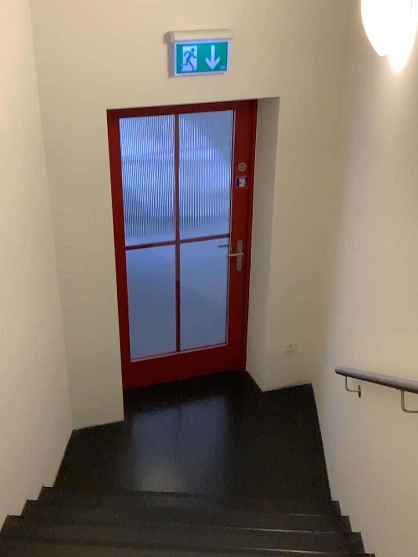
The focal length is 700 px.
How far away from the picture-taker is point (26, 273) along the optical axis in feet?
11.4

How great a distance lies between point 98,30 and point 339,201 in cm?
165

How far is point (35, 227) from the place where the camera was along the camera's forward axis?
3.64m

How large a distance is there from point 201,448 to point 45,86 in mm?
2429

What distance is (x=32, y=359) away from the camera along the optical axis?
362cm

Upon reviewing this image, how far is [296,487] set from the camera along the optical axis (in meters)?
4.00

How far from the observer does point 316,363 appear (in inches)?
197

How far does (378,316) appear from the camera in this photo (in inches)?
113

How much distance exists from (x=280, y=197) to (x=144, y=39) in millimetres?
1360

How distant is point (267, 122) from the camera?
4.39m

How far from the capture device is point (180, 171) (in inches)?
193

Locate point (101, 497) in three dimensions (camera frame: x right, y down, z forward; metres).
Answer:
(-0.57, 1.16, 3.70)

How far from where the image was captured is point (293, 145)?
436 cm

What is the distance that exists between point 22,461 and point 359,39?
273 centimetres

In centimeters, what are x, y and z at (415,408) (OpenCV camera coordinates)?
(67, 42, 228)

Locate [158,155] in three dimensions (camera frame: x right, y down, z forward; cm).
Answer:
(-35, -84, 480)
